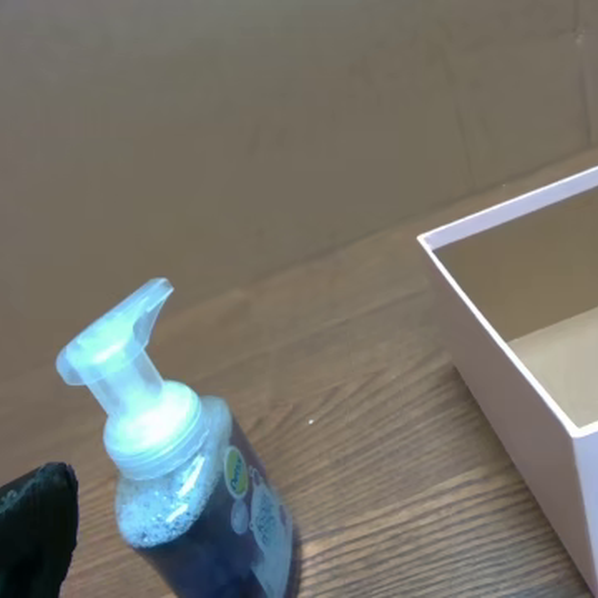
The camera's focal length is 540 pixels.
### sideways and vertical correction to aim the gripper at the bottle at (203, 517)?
left by 5.6 centimetres; down by 9.9 centimetres

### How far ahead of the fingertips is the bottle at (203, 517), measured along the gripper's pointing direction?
about 8.3 centimetres

